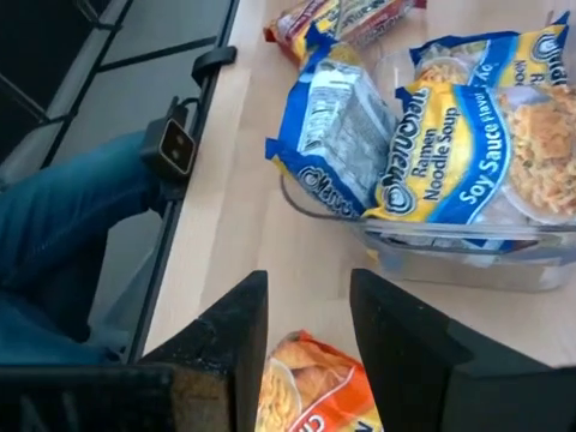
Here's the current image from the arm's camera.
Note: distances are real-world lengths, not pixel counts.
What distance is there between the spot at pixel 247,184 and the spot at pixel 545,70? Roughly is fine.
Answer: It comes to 24 cm.
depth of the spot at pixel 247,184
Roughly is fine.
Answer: Estimated at 36 cm.
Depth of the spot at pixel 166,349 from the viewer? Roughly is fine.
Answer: That's 6 cm.
